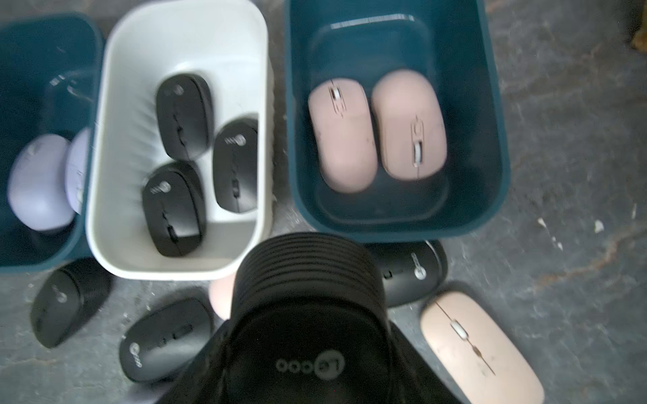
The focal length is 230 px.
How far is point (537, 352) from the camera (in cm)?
20.6
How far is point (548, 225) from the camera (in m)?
0.217
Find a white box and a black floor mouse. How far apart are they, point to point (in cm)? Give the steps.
White box: at (205, 38), depth ≈ 24.9 cm
Black floor mouse: at (75, 291), depth ≈ 23.3 cm
Gap across the image ≈ 28.4 cm
Depth gap = 24.9 - 23.3 = 1.6 cm
Straight-line distance = sqrt(gap across the image^2 + depth gap^2) = sqrt(28.4^2 + 1.6^2) = 28.4 cm
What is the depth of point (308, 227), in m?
0.244
